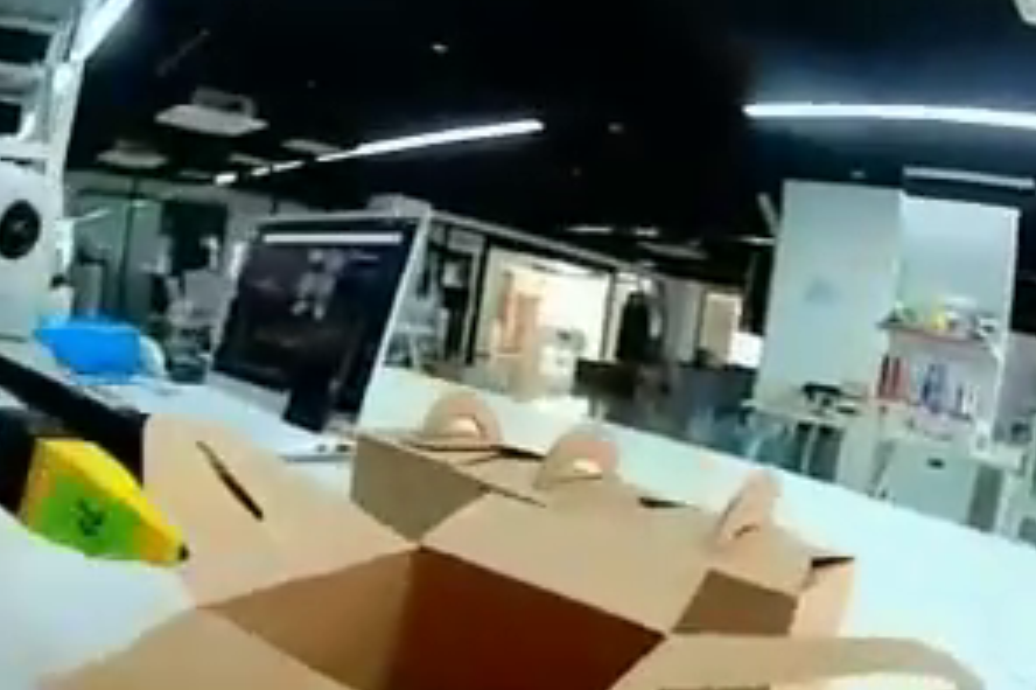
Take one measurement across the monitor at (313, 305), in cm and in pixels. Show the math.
Physical size: about 22.3 cm
Opposite edges: (284, 394), (344, 215)
Apparent size = sqrt((344 - 284)^2 + (394 - 215)^2) = 189 px
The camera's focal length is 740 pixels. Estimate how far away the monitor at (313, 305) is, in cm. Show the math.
Distance = focal length * physical size / apparent size = 740 * 22.3 / 189 = 87.3 cm
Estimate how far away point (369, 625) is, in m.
0.251
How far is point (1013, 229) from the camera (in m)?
2.965
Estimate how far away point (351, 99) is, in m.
5.039
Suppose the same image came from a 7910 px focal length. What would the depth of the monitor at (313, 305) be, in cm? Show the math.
Distance = focal length * physical size / apparent size = 7910 * 22.3 / 189 = 933.3 cm
